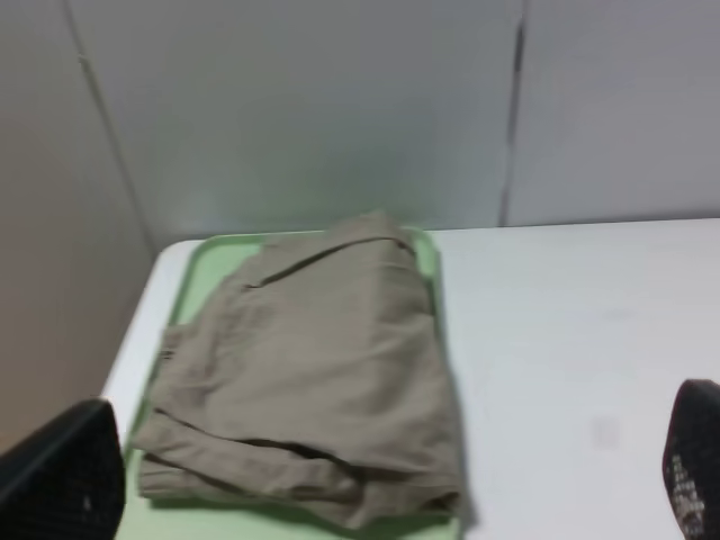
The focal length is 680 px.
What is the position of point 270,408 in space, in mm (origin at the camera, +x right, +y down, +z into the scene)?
(-68, 107, 520)

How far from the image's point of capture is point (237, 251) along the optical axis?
765 mm

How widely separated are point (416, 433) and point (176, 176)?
422 millimetres

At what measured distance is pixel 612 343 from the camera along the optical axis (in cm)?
59.8

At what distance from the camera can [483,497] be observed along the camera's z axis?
1.635ft

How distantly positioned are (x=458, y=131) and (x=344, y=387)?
299 mm

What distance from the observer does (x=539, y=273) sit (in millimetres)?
689

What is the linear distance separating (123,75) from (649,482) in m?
0.582

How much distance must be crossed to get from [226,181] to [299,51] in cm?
18.3

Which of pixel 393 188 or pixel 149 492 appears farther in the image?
pixel 393 188

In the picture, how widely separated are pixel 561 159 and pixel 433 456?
0.356 meters

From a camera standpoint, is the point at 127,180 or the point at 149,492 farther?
the point at 127,180

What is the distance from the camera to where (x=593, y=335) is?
0.608 metres

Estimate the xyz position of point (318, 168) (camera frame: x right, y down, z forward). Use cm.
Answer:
(-4.3, -10.6, 72.5)

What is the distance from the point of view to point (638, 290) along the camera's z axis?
65.9cm

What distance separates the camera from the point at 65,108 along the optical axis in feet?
2.243

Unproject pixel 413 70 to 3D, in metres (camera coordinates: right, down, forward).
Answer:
(0.050, -0.183, 0.636)

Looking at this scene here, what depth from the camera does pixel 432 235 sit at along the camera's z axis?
75.2cm

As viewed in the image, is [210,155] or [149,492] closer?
[149,492]

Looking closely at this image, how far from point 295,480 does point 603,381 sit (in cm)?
27.1

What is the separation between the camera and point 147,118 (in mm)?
704
